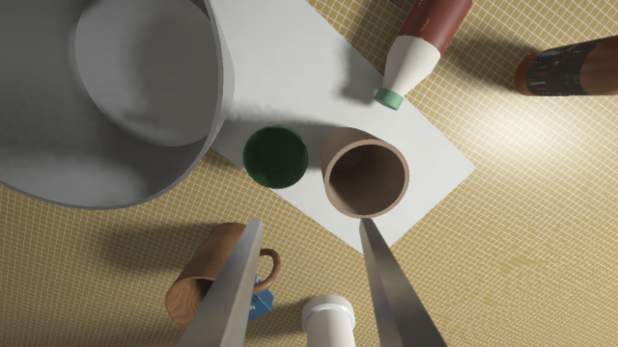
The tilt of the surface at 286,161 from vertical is 90 degrees.
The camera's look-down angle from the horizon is 71 degrees.
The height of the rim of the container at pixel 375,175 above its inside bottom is 11.3 centimeters.
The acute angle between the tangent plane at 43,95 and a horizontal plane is 76 degrees.
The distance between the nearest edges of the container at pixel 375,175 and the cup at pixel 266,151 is 1.3 centimeters.
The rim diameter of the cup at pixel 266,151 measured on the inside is 6.7 centimeters.
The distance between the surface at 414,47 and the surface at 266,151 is 19.5 centimeters.
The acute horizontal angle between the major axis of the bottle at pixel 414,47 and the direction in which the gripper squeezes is 64 degrees.
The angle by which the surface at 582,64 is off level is 90 degrees.
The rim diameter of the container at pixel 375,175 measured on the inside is 6.2 centimeters.
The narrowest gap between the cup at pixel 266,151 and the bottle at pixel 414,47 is 9.2 centimeters.
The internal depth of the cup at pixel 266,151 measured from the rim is 5.1 centimeters.
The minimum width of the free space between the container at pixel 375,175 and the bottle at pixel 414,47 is 3.7 centimeters.
